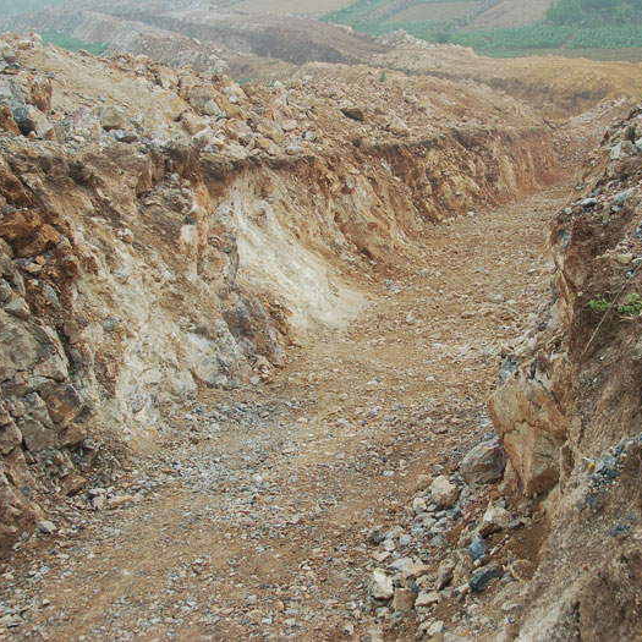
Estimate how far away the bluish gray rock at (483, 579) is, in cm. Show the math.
Endpoints: (470, 590), (500, 567)
Real size ~ 37.8 cm
Size in the image = sqrt((500 - 470)**2 + (590 - 567)**2) = 38 px
Focal length ~ 610 px
Depth = focal length * real size / size in the image = 610 * 37.8 / 38 = 606.8 cm
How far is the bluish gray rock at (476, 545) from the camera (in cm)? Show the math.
Endpoints: (475, 532), (475, 560)
Real size ~ 30.0 cm
Size in the image = 560 - 532 = 28 px
Depth = focal length * real size / size in the image = 610 * 30.0 / 28 = 653.6 cm
